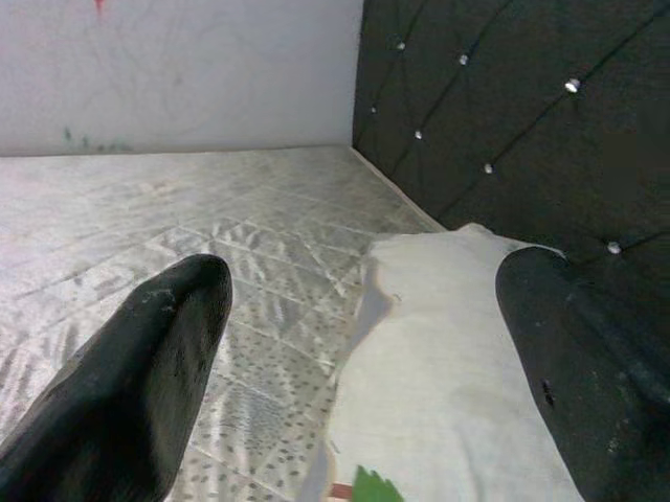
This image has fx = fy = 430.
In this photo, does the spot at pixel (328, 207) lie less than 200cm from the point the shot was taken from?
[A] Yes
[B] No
A
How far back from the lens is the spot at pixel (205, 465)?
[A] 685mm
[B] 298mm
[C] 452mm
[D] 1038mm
C
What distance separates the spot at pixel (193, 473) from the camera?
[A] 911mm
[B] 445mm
B
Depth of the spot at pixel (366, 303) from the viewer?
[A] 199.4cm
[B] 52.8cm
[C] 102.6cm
B
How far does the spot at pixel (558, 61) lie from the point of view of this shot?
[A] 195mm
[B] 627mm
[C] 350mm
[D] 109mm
B
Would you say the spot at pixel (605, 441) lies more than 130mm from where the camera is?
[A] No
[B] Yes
A
